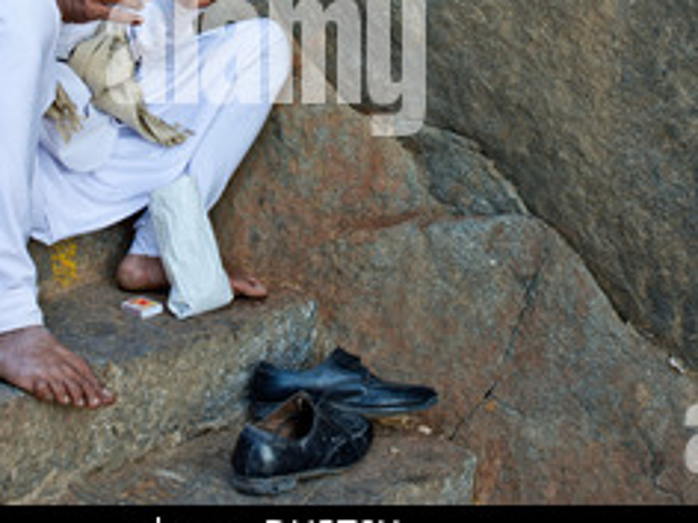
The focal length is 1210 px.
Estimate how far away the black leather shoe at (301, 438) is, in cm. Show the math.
Edges: (229, 473), (373, 424)
Physical size across the line of sight ~ 32.4 cm
Size in pixels = sqrt((373 - 229)**2 + (473 - 424)**2) = 152 px
Distance from the camera = focal length * physical size / size in pixels = 1210 * 32.4 / 152 = 257.9 cm
